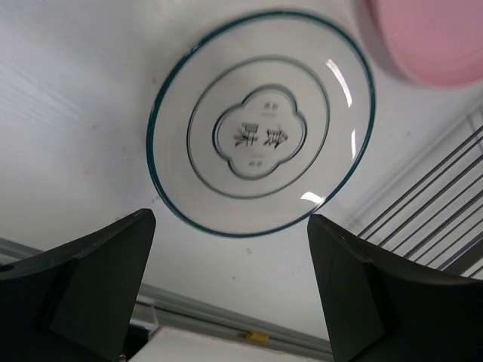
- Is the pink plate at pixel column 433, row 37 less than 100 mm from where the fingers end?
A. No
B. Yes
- A
